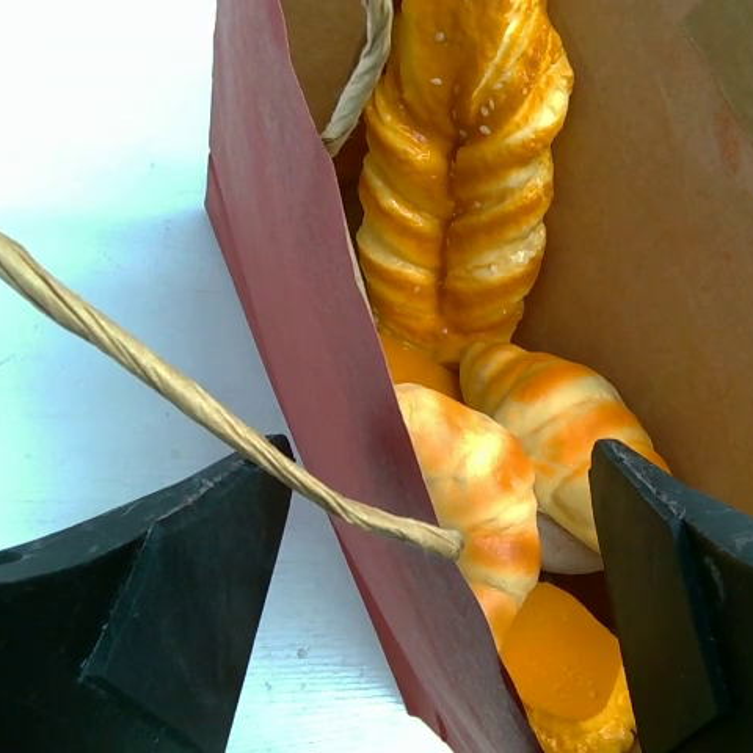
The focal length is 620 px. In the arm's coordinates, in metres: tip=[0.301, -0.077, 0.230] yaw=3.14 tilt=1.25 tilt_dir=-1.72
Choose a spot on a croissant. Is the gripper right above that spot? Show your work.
Croissant: pixel (466, 105)
Going straight down, the gripper lands at: (302, 531)
Gap right in the picture ≈ 0.028 m
Gap up in the picture ≈ 0.158 m
Picture right, in the arm's axes = (cos(yaw), sin(yaw)) = (cos(3.14), sin(3.14)) = (-1.000, 0.002)
Picture up, in the arm's axes = (-sin(yaw), cos(yaw)) = (-0.002, -1.000)
Move = gap right * picture right + gap up * picture up = 0.028 * (-1.000, 0.002) + 0.158 * (-0.002, -1.000) = (-0.028, -0.158) m
New position = tip + move = (0.301, -0.077) + (-0.028, -0.158) = (0.273, -0.235) m
Length of the move = sqrt((-0.028)^2 + (-0.158)^2) = 0.160 m
Lined up (within 0.02 m)? 0.160 >= 0.02, so no
